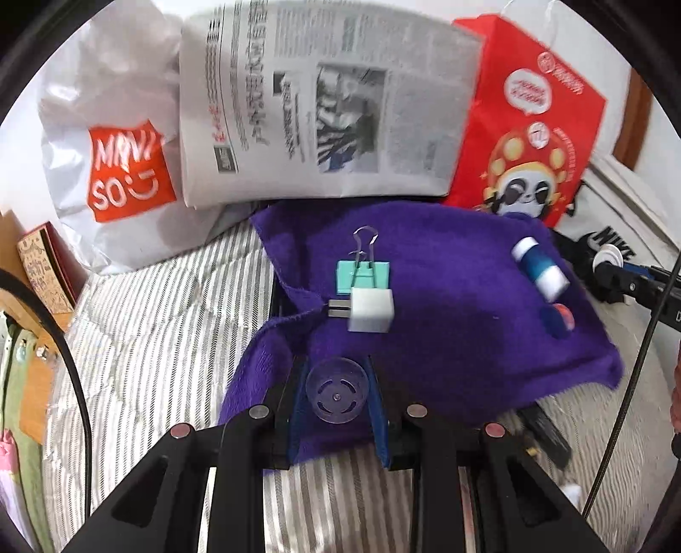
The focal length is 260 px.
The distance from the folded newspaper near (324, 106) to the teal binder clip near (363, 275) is 14.8 centimeters.
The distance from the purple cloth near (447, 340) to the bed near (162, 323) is 23.7 centimeters.
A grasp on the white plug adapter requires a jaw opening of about 3.0 centimeters.
